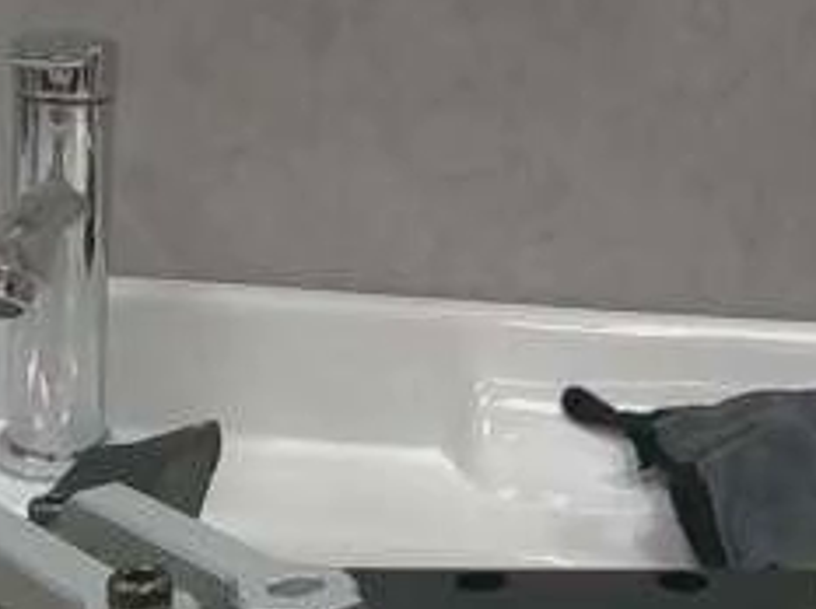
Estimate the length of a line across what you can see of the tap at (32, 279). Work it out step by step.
Real size ≈ 18.9 cm
Opposite edges: (29, 477), (37, 33)
Apparent size = √((37 − 29)² + (477 − 33)²) = 444 px
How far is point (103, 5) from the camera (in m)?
0.638
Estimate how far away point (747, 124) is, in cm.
63.8
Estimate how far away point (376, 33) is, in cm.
62.5
